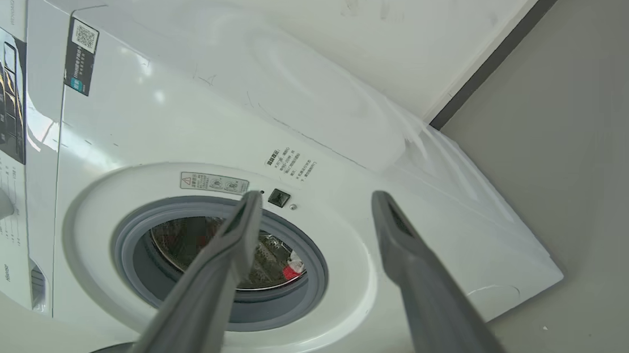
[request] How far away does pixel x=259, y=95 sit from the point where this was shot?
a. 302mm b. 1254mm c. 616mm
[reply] a
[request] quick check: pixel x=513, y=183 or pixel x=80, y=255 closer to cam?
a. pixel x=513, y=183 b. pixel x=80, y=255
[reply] b
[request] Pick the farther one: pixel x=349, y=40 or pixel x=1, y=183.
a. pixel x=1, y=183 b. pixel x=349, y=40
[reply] b
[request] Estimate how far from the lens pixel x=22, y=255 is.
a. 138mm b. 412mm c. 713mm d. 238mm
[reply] b
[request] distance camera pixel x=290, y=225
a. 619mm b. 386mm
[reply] b
